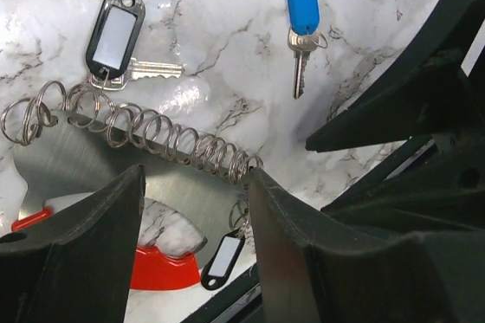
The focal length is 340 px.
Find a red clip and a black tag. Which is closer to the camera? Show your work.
Red clip: pixel (158, 266), depth ≈ 20.9 cm
Black tag: pixel (114, 36), depth ≈ 17.8 cm
Compare the depths: 17.8 < 20.9
Answer: black tag
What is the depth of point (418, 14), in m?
0.278
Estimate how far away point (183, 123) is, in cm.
20.7
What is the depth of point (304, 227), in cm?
8.1
